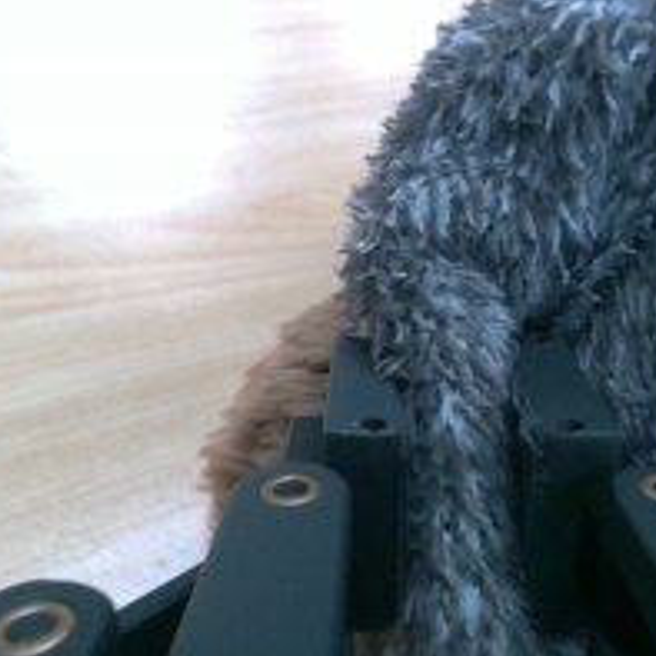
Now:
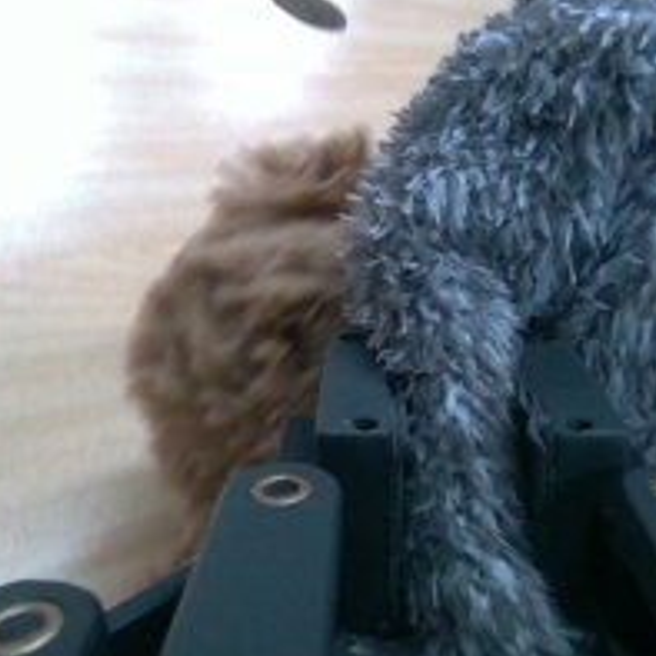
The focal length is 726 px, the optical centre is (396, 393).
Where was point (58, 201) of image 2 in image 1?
[278, 146]
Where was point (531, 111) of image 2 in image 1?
moved
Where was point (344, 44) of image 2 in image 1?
out of view
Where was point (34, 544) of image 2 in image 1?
hidden
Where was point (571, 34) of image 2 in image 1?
moved
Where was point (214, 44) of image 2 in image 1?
out of view
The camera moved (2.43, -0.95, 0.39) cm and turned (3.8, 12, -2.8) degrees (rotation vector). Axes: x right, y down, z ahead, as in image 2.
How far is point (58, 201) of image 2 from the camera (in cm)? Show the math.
Same point in image 1: (278, 146)
Lens distortion: small
Corrected for the turn = (278, 146) rotated by (-3.8, -12, 2.8) degrees = (130, 177)
Disparity in x = 130 - 58 = 72 px
Pixels from centre = 130 - 396 = -266 px
Depth = (focal length × move right - pixels from centre × move ahead) / disparity = (726 × 2.43 - (-266) × 0.39) / 72 = (1764.18 - (-103.74)) / 72 = 1867.92 / 72 = 25.9 cm
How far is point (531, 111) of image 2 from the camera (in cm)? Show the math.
Same point in image 1: it moved, so can't triangulate
Depth ≈ 10.0 cm
